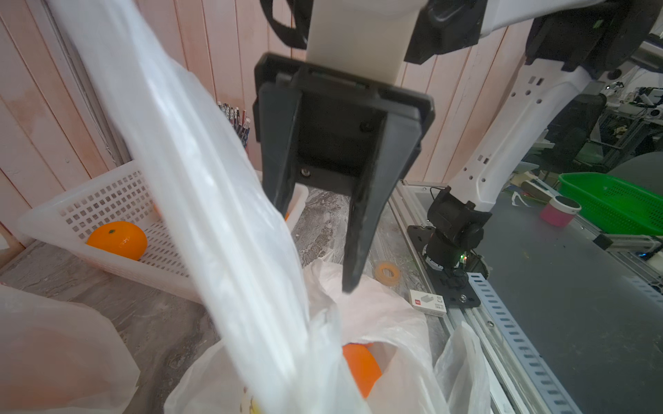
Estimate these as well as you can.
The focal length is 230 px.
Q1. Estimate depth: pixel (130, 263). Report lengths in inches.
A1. 11.0 inches

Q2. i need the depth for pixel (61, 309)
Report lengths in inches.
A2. 7.8 inches

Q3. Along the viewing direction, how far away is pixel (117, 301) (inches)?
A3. 13.7 inches

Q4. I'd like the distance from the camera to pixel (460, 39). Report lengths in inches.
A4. 6.7 inches

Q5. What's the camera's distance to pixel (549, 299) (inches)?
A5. 17.3 inches

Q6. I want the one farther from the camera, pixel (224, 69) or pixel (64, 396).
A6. Pixel (224, 69)

